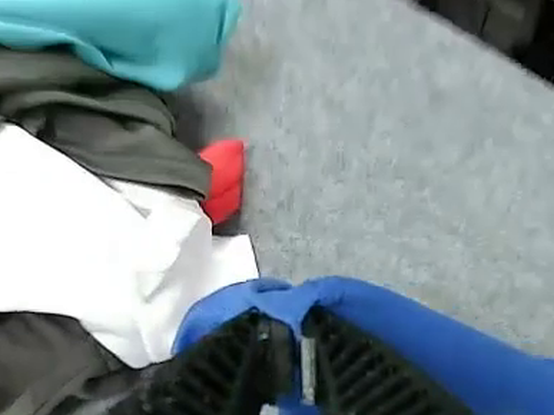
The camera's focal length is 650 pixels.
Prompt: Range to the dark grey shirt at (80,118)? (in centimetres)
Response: 31.2 cm

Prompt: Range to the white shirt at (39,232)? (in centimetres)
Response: 28.8 cm

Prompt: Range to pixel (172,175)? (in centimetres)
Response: 30.7 cm

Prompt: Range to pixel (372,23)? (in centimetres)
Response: 50.4 cm

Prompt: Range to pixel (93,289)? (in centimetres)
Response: 28.7 cm

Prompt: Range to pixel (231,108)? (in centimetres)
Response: 44.8 cm

